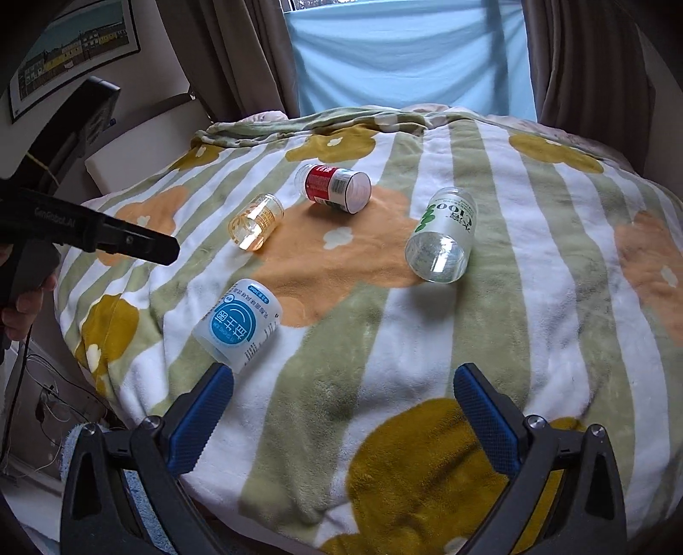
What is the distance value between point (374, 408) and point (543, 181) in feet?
1.499

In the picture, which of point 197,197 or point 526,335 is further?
point 197,197

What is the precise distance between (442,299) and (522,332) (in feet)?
0.284

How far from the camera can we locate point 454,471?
14.3 cm

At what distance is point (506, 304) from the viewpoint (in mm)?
217

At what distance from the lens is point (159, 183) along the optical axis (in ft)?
2.146

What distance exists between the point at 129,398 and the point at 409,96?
130.2 centimetres

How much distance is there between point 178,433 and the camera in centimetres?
6.3

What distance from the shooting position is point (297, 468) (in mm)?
170

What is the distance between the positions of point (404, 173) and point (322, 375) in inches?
15.76

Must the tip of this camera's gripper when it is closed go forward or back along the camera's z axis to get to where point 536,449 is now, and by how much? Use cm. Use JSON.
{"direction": "back", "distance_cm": 7.9}

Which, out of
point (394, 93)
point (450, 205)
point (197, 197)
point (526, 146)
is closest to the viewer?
point (450, 205)

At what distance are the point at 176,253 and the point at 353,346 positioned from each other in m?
0.161

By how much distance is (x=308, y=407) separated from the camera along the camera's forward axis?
0.196 meters

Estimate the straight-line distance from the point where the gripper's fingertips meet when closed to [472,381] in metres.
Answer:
0.063

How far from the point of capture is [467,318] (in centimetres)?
21.9

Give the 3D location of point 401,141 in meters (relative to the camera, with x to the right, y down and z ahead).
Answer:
(0.141, -0.352, 0.530)

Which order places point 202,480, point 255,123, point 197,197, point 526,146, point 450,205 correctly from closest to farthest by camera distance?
point 202,480
point 450,205
point 526,146
point 197,197
point 255,123

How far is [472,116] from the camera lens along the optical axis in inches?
21.49

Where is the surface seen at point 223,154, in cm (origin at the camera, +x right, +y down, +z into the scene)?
(-39.7, -46.4, 73.8)

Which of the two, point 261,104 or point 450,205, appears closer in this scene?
point 450,205

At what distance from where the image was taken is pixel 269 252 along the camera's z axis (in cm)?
36.4

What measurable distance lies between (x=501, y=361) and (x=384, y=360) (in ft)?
0.326

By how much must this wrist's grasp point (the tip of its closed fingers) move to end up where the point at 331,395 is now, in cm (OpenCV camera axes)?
(-0.9, 4.7, 7.1)

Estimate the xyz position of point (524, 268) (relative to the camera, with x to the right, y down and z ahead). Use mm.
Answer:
(206, -26, 242)

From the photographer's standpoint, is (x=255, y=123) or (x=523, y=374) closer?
(x=523, y=374)

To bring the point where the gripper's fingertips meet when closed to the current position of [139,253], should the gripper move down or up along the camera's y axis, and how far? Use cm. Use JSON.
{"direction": "up", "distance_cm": 5.9}
